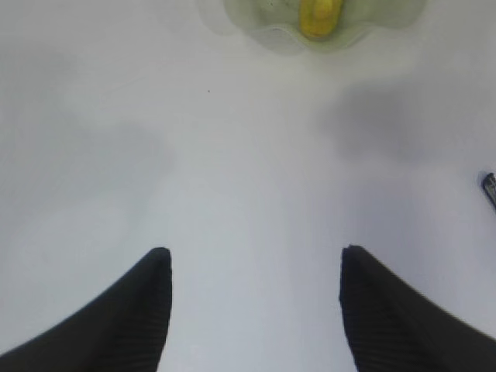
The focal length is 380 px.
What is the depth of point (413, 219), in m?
0.336
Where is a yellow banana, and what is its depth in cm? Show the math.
Position in the image: (319, 15)
Edges: (299, 18), (338, 18)
Span in pixels = 338 - 299 = 39 px
Actual span ~ 3.1 cm
Distance = focal length * actual span / span in pixels = 380 * 3.1 / 39 = 30.2 cm
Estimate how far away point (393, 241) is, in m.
0.334
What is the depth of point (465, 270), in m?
0.327
